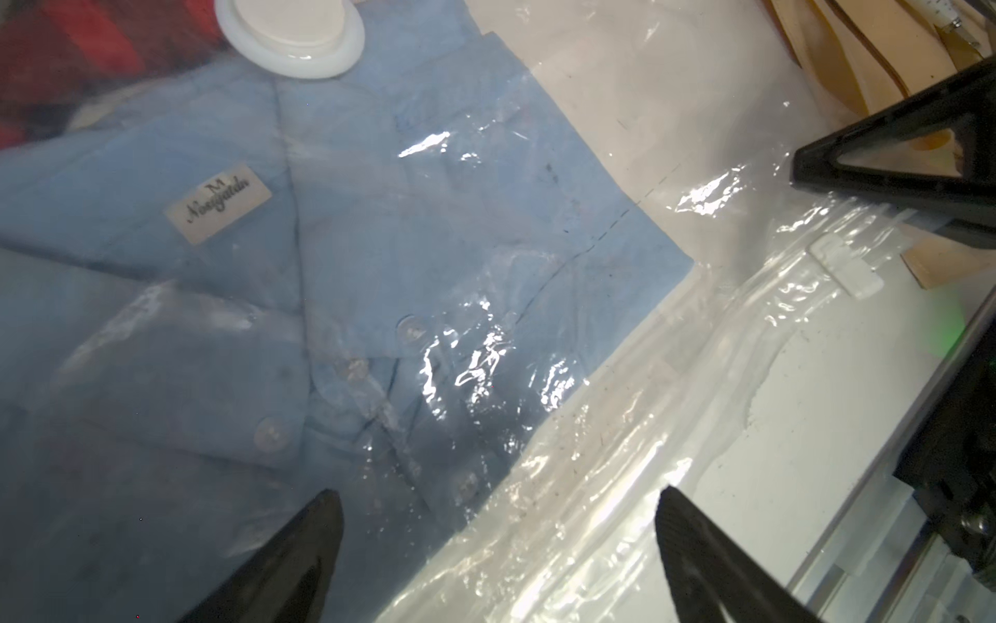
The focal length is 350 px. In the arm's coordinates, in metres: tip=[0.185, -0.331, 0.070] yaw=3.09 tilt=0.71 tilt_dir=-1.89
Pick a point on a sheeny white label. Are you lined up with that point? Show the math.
Sheeny white label: at (233, 193)
Going straight down, the gripper lands at: (470, 465)
Error right in the image ≈ -0.089 m
Error up in the image ≈ 0.093 m
Image right, in the arm's axes = (cos(yaw), sin(yaw)) = (cos(3.09), sin(3.09)) = (-0.999, 0.052)
Image up, in the arm's axes = (-sin(yaw), cos(yaw)) = (-0.052, -0.999)
Move = error right × image right + error up × image up = -0.089 × (-0.999, 0.052) + 0.093 × (-0.052, -0.999) = (0.084, -0.098) m
New position = tip + move = (0.185, -0.331) + (0.084, -0.098) = (0.269, -0.429) m
Distance to move = √(0.084² + (-0.098)²) = 0.129 m
Lined up (within 0.02 m)? 0.129 ≥ 0.02, so no
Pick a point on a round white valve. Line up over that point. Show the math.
Round white valve: at (299, 37)
Going straight down, the gripper lands at: (470, 465)
Error right in the image ≈ -0.070 m
Error up in the image ≈ 0.147 m
Image right, in the arm's axes = (cos(yaw), sin(yaw)) = (cos(3.09), sin(3.09)) = (-0.999, 0.052)
Image up, in the arm's axes = (-sin(yaw), cos(yaw)) = (-0.052, -0.999)
Move = error right × image right + error up × image up = -0.070 × (-0.999, 0.052) + 0.147 × (-0.052, -0.999) = (0.062, -0.150) m
New position = tip + move = (0.185, -0.331) + (0.062, -0.150) = (0.247, -0.481) m
Distance to move = √(0.062² + (-0.150)²) = 0.162 m
Lined up before the move (within 0.02 m)? 0.162 ≥ 0.02, so no
